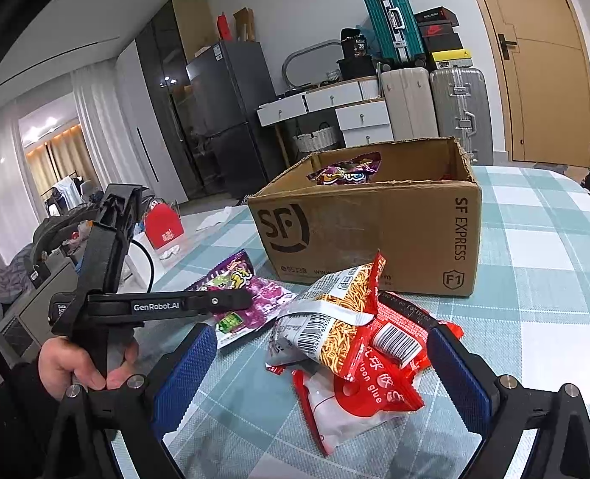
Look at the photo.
distance camera the point at 229,218
A) 78.8 in B) 38.6 in
B

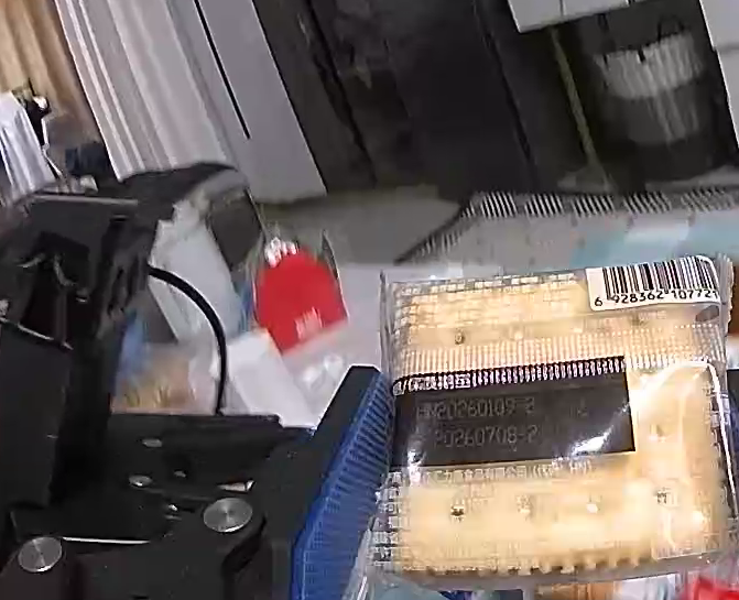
distance camera the point at 210,71
A) 76.5 in B) 158.5 in
B

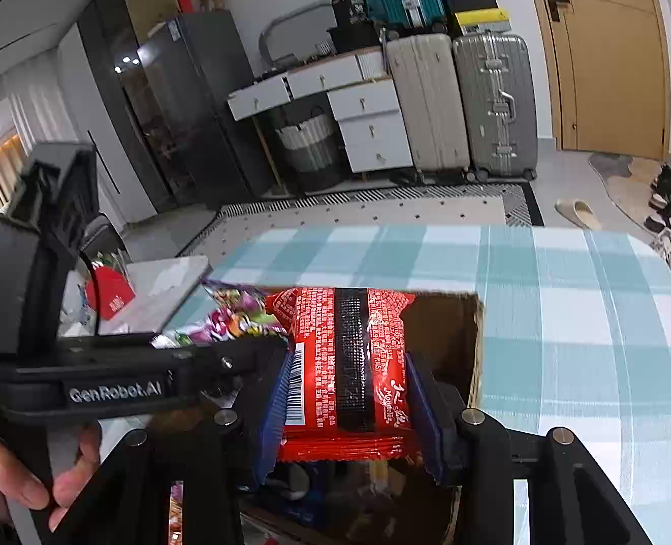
distance camera the point at 583,206
A) 26.7 in B) 46.4 in C) 15.4 in
B

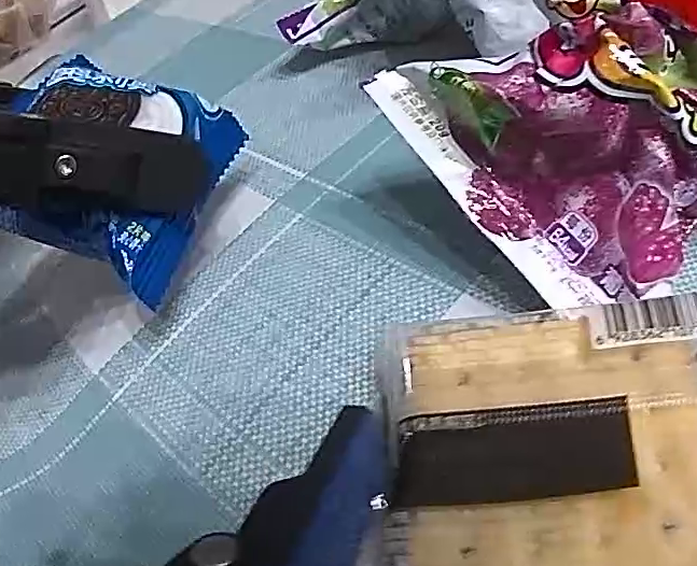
distance camera the point at 641,508
A) 2.7 in B) 1.9 in C) 1.3 in D) 3.9 in
D

